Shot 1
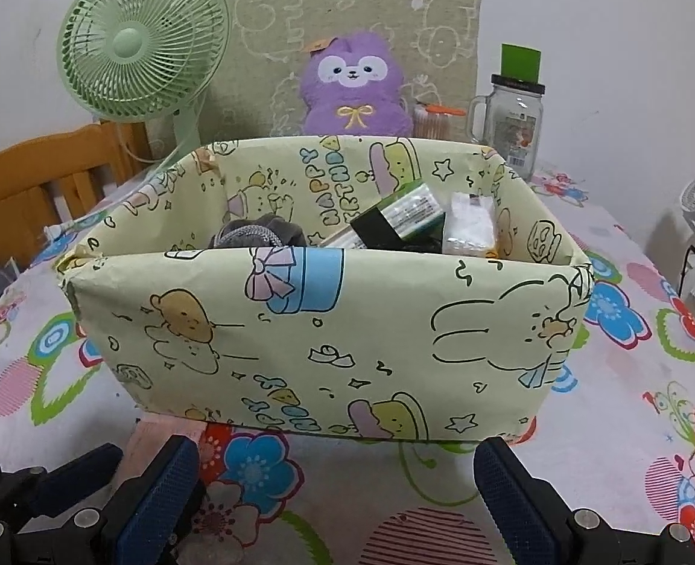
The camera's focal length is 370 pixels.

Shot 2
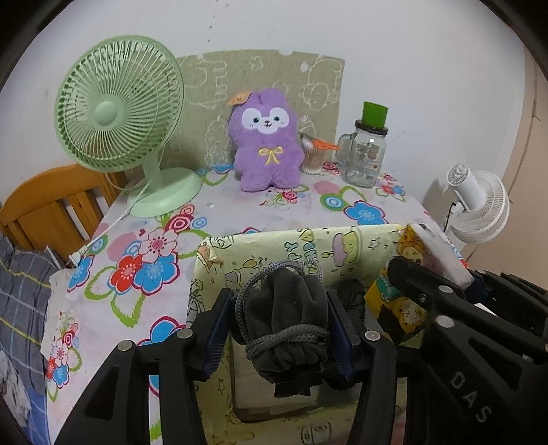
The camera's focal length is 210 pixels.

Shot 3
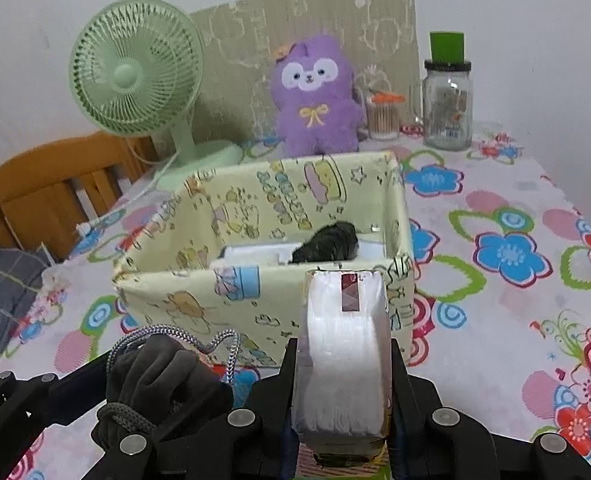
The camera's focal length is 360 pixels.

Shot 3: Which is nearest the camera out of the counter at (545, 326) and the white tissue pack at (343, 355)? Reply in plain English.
In the comparison between the counter at (545, 326) and the white tissue pack at (343, 355), the closer to the camera is the white tissue pack.
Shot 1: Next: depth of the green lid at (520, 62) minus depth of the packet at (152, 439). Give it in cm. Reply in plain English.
The depth gap between the packet at (152, 439) and the farther green lid at (520, 62) is 21.5 cm.
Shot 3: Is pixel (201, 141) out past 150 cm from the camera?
no
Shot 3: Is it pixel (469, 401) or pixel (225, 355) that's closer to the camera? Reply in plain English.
Depth-wise, of pixel (469, 401) and pixel (225, 355), the nearer is pixel (469, 401).
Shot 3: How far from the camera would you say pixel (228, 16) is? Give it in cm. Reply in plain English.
The distance between the lens and pixel (228, 16) is 55.8 cm.
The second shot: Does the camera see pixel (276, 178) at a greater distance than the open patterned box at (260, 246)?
yes
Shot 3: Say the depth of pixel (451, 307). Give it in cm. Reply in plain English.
In camera coordinates, pixel (451, 307) has a depth of 26.6 cm.
